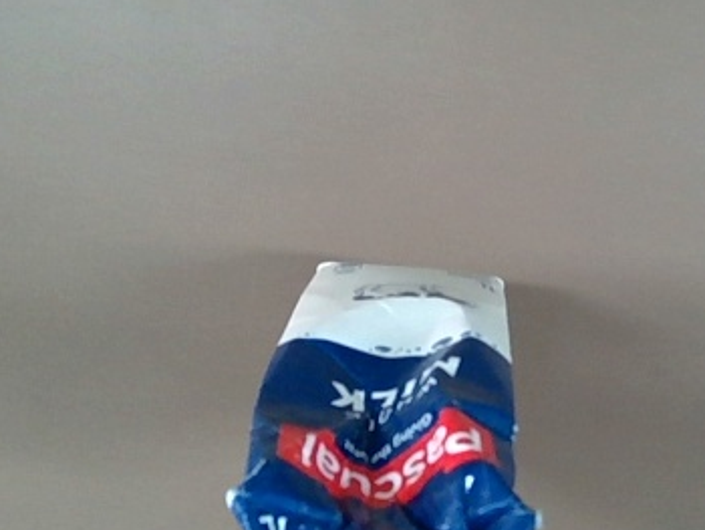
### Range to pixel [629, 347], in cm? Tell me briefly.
Seen from the camera, pixel [629, 347] lies at a depth of 38.4 cm.

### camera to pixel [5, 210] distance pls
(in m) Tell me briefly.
In this image, the depth of pixel [5, 210] is roughly 0.409 m.

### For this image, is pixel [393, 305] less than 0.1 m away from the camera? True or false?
false

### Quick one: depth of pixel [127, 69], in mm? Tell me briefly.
The estimated depth of pixel [127, 69] from the camera is 388 mm.

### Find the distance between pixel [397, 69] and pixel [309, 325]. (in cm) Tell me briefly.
distance from pixel [397, 69] to pixel [309, 325] is roughly 18.3 cm

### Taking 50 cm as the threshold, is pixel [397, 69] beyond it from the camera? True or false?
false

